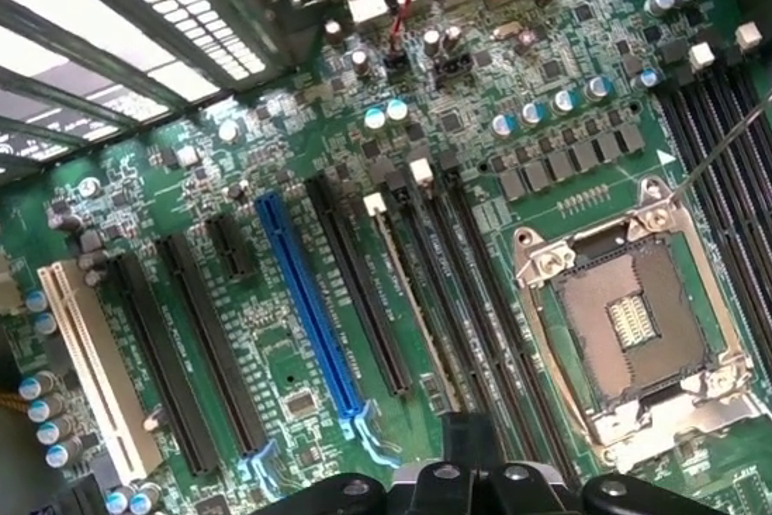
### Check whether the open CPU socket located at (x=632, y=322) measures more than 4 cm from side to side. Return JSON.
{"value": true}

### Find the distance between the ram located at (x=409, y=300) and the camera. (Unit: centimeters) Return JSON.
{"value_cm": 22.0}

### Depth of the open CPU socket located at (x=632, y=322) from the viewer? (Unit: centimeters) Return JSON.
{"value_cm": 22.4}

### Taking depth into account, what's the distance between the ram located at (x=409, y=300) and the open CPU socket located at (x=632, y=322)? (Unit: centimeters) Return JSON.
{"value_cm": 9.1}

